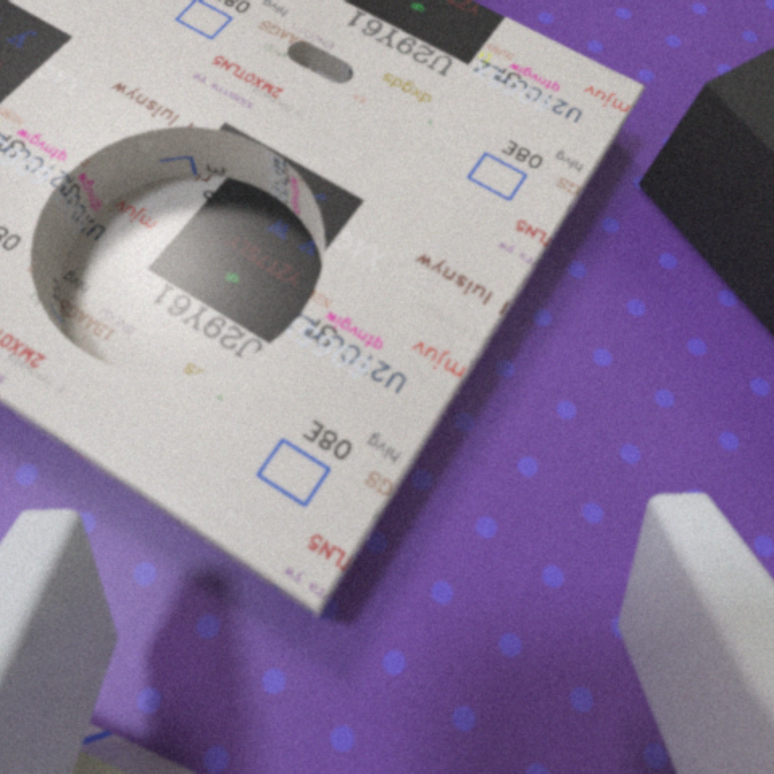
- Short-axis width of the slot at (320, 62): 5 mm
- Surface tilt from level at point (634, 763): 0°
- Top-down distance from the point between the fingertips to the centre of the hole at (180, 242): 61 mm
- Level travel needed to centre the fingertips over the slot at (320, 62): 93 mm
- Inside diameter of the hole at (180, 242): 47 mm
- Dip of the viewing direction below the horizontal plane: 68°
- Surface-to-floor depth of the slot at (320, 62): 6 mm
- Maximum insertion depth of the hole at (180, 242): 13 mm
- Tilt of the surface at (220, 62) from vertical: 90°
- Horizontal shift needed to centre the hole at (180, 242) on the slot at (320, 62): 45 mm
